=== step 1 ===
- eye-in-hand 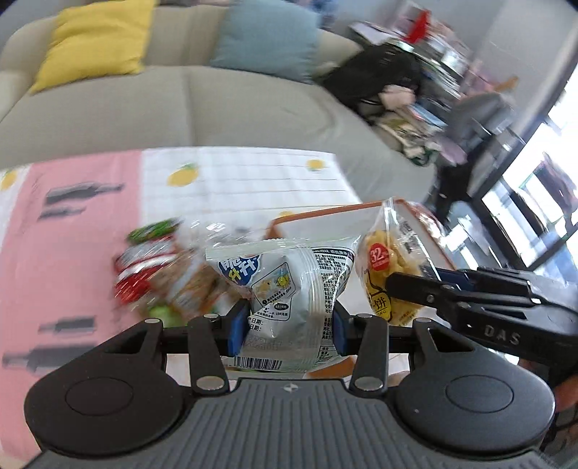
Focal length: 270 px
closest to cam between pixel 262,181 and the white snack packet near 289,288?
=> The white snack packet near 289,288.
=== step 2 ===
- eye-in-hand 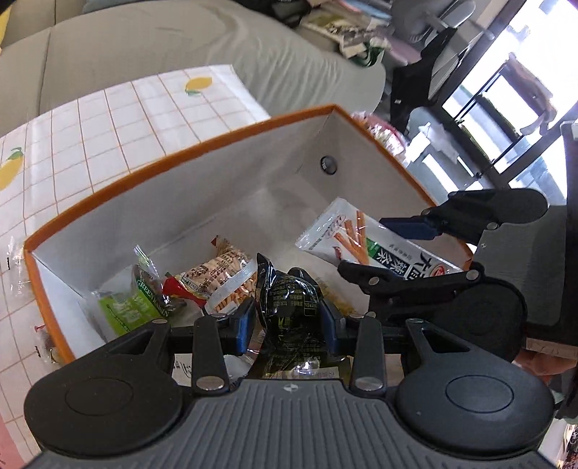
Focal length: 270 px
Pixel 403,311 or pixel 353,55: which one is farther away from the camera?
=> Pixel 353,55.
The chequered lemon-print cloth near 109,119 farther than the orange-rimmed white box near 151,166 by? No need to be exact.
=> 14 centimeters.
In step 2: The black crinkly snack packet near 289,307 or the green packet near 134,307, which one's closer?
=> The black crinkly snack packet.
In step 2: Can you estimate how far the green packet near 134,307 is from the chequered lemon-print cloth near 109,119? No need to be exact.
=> 29 centimeters.
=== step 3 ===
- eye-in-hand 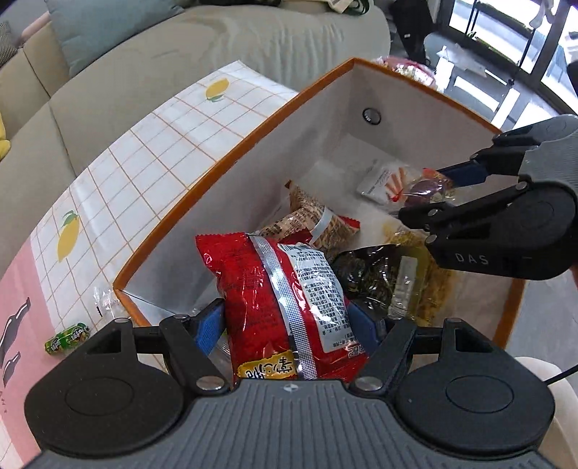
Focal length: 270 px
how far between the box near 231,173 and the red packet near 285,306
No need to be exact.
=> 10 centimeters.
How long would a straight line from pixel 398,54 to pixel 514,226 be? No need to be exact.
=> 123 centimeters.
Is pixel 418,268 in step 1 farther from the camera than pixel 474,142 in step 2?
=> Nope.
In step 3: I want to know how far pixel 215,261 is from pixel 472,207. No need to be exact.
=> 14 centimeters.
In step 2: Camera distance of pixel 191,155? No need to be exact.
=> 17 centimeters.
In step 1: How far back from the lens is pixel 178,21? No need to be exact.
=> 79 centimeters.
